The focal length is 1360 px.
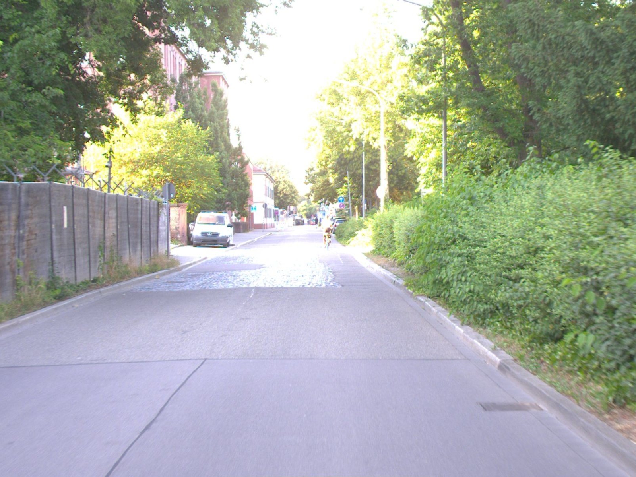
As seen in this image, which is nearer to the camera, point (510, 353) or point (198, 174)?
point (510, 353)

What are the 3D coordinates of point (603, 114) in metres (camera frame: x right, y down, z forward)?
(3.58, -1.54, 17.05)

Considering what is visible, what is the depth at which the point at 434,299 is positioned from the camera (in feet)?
79.4

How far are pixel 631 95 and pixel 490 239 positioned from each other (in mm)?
2531

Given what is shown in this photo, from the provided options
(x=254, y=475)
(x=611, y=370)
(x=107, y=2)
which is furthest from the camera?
(x=107, y=2)

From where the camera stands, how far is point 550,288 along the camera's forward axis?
14202 millimetres

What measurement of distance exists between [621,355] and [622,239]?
36.7 inches

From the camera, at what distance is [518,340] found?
15624mm

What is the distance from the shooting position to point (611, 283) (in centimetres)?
1084

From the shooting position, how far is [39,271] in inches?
947

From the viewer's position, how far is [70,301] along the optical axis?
25.5m

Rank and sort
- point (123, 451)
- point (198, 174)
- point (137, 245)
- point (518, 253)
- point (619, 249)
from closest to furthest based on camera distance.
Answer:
1. point (123, 451)
2. point (619, 249)
3. point (518, 253)
4. point (137, 245)
5. point (198, 174)

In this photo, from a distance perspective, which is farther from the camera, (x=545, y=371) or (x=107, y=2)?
(x=107, y=2)

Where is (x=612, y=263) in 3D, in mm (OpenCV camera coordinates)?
(2377, 203, 10990)

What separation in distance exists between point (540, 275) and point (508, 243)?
201 cm

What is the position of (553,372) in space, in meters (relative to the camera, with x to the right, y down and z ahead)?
(2.29, 1.29, 13.24)

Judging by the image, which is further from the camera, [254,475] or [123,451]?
[123,451]

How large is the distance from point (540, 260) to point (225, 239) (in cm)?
5900

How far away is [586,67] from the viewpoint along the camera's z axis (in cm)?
1882

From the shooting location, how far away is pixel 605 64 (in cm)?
1817

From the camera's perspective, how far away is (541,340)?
14.2 meters

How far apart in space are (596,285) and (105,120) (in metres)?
21.4

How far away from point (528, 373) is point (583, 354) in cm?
64
